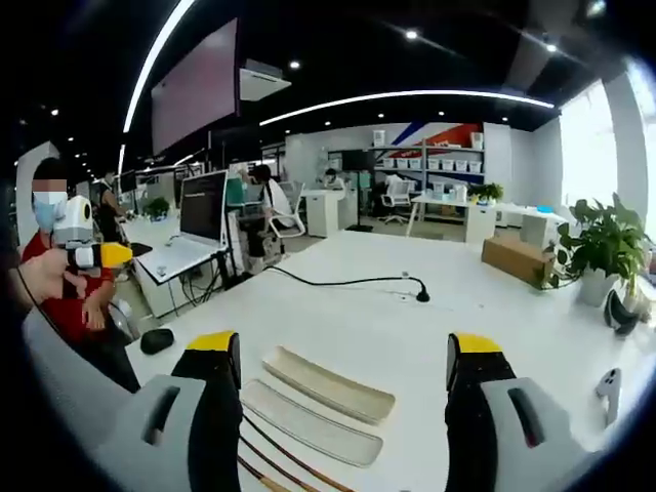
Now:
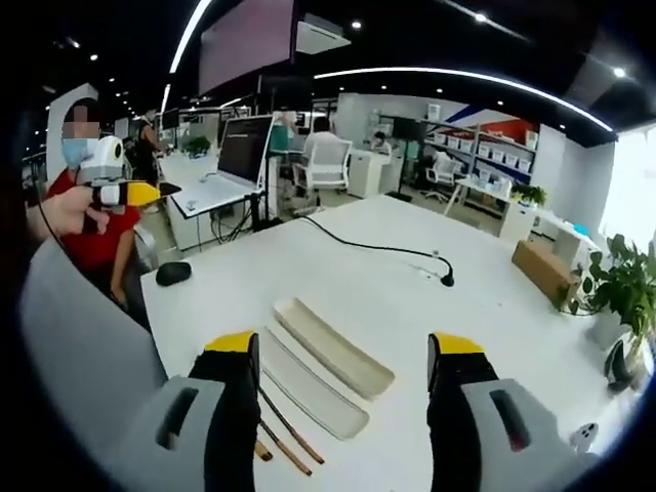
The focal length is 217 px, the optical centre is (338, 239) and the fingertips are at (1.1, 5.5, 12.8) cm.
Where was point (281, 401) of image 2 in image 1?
[293, 446]
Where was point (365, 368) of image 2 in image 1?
[364, 397]
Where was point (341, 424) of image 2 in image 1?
[357, 453]
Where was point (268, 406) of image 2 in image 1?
[280, 452]
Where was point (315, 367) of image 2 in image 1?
[315, 407]
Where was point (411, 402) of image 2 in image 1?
[420, 416]
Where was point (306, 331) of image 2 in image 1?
[299, 376]
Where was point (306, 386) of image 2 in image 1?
[313, 427]
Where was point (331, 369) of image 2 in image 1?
[332, 405]
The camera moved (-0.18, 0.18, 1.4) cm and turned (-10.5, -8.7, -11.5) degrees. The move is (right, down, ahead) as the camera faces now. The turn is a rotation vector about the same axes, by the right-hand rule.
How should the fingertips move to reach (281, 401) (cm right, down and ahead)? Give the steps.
In image 1: (293, 446)
Lens distortion: too large to triangulate
Depth ≈ 22.9 cm
Right of the camera ≈ -7.8 cm
Down from the camera ≈ 22.2 cm
From the fingertips = (right, down, depth) - fingertips = (-7.8, 22.2, 22.9) - (1.1, 5.5, 12.8) = (-8.9, 16.7, 10.1) cm
Would the fingertips close on that exact spot? no
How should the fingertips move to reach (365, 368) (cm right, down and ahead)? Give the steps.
In image 1: (364, 397)
Lens distortion: too large to triangulate
Depth ≈ 29.0 cm
Right of the camera ≈ 4.1 cm
Down from the camera ≈ 19.8 cm
From the fingertips = (right, down, depth) - fingertips = (4.1, 19.8, 29.0) - (1.1, 5.5, 12.8) = (3.0, 14.3, 16.2) cm
Would the fingertips close on that exact spot? no
